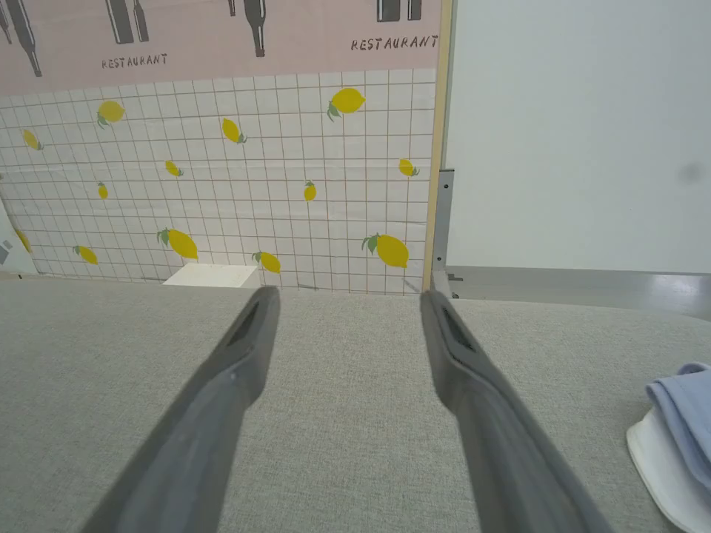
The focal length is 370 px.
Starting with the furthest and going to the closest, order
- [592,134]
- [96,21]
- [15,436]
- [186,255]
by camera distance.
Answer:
[186,255], [592,134], [96,21], [15,436]

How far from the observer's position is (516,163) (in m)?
0.958

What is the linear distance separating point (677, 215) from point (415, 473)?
3.645ft

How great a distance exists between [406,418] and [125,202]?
1020mm

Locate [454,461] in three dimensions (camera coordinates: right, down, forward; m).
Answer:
(0.063, 0.125, 0.236)

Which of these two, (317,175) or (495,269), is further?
(495,269)

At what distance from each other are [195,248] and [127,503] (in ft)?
3.458

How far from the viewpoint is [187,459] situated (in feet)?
0.194

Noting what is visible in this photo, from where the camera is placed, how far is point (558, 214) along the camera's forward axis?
1.003m

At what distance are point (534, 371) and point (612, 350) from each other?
92 mm

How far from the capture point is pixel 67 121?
2.907 ft

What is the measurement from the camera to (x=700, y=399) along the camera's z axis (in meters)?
0.242

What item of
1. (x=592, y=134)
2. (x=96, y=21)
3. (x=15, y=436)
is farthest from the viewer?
(x=592, y=134)

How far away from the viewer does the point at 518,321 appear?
38.8cm

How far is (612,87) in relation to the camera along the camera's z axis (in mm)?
853

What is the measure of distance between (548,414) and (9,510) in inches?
14.24

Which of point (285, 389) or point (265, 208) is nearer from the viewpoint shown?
point (285, 389)

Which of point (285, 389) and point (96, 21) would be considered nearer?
point (285, 389)

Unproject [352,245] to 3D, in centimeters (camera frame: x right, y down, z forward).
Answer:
(-0.6, -5.4, 93.8)

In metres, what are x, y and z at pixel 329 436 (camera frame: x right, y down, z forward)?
(-0.018, 0.118, 0.254)

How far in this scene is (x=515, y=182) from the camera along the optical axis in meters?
0.979

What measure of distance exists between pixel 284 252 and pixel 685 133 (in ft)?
3.323

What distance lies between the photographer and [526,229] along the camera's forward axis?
3.391ft
